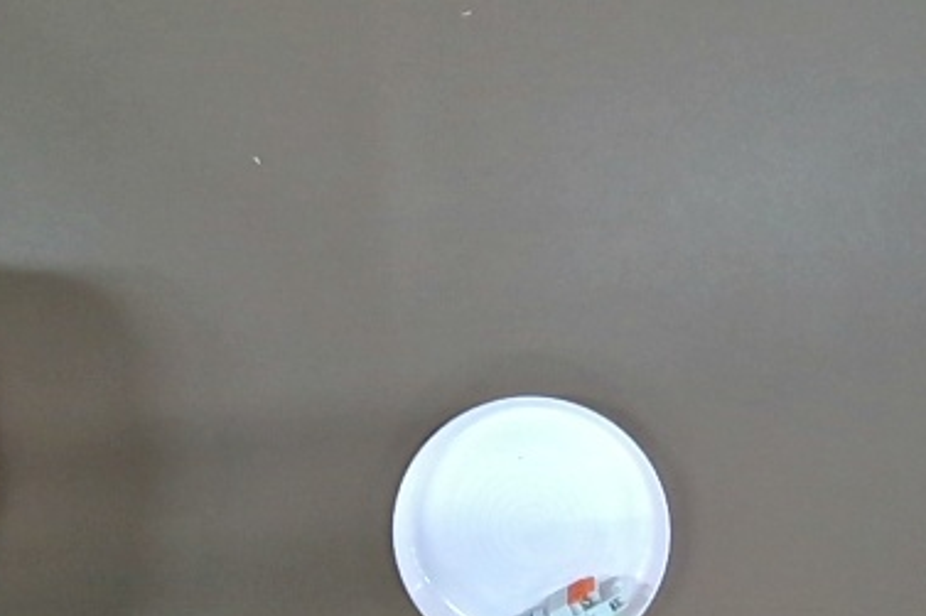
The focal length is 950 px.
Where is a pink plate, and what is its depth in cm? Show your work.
Position in the image: (507, 499)
Edge pixels: (394, 532), (669, 532)
Apparent size = 669 − 394 = 275 px
True size ≈ 18.3 cm
Depth = focal length × true size / apparent size = 950 × 18.3 / 275 = 63.2 cm
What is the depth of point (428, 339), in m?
0.635
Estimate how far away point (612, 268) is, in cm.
62.7
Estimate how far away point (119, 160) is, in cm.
62.7
